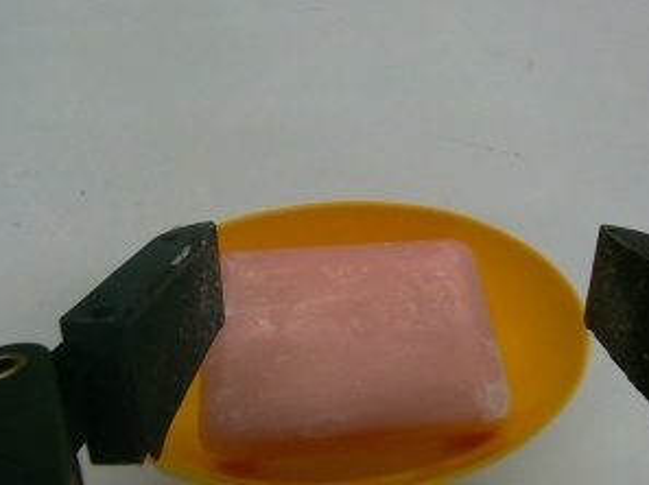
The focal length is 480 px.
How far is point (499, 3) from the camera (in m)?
0.297
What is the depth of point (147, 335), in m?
0.068
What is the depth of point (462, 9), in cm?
28.9
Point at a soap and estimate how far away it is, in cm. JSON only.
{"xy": [352, 355], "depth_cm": 11.7}
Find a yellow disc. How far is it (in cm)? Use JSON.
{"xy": [534, 300], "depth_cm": 13.9}
